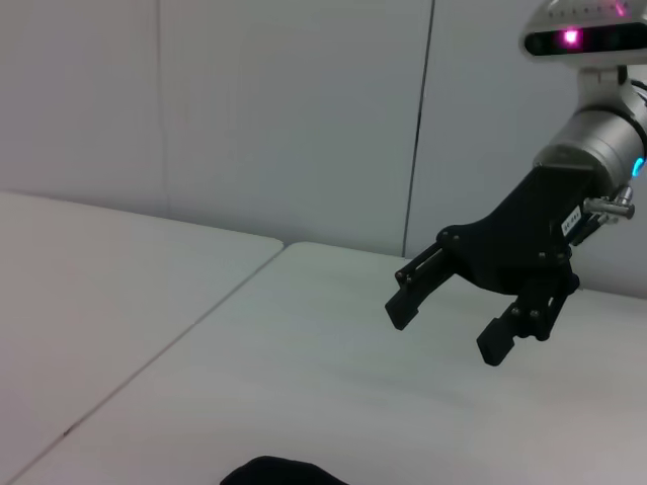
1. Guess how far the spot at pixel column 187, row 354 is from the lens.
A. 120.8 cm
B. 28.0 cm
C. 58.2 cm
C.
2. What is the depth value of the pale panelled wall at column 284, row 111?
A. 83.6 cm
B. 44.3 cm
A.
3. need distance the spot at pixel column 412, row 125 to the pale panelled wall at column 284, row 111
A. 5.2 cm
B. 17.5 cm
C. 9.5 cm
B.
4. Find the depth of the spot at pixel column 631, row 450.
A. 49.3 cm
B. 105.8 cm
A.
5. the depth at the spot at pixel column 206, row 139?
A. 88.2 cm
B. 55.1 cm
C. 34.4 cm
A.
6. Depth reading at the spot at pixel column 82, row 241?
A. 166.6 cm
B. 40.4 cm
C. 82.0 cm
C.
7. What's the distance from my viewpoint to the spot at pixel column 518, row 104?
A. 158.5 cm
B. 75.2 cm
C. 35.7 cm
B.
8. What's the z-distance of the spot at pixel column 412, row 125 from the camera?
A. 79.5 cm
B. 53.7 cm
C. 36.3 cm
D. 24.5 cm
A.
